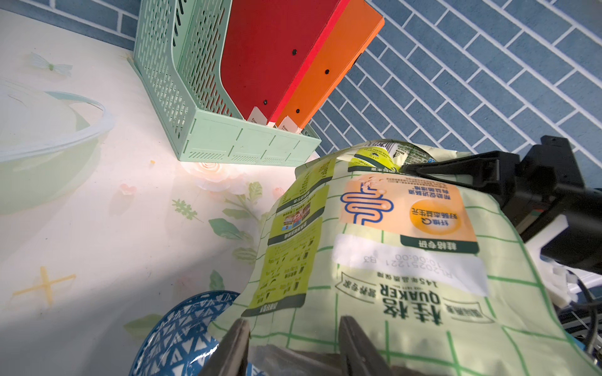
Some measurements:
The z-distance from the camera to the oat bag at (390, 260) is 119 mm.
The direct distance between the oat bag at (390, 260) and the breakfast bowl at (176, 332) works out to 181 mm.
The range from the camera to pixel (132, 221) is 242 mm.
